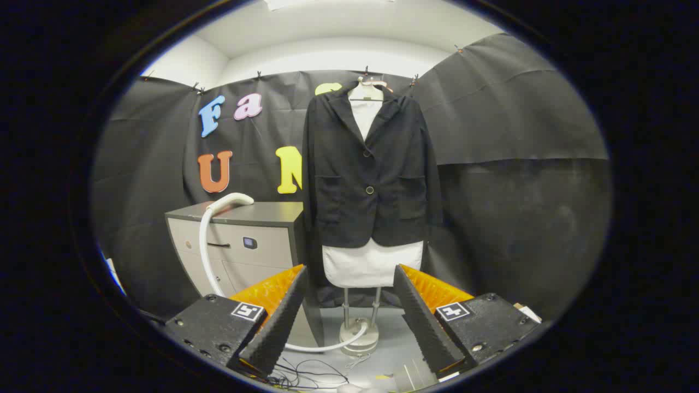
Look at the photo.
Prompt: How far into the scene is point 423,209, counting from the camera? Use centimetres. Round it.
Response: 53cm.

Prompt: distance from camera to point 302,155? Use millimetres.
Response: About 559mm from the camera.

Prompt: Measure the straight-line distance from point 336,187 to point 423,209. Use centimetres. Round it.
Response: Looks like 29cm.

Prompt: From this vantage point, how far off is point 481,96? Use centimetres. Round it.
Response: Roughly 45cm from the viewpoint.

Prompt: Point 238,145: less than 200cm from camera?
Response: Yes.

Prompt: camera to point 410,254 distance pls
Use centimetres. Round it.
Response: It's 53cm away.

